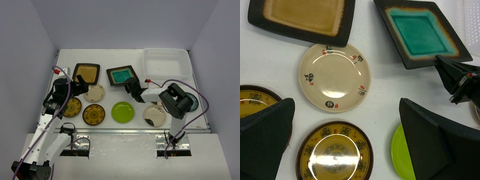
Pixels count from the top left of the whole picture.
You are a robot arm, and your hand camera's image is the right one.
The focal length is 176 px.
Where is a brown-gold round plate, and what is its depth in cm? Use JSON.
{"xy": [334, 156], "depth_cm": 33.9}
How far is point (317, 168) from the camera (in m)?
0.324
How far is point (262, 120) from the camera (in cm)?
9.8
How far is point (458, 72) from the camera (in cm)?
33.9
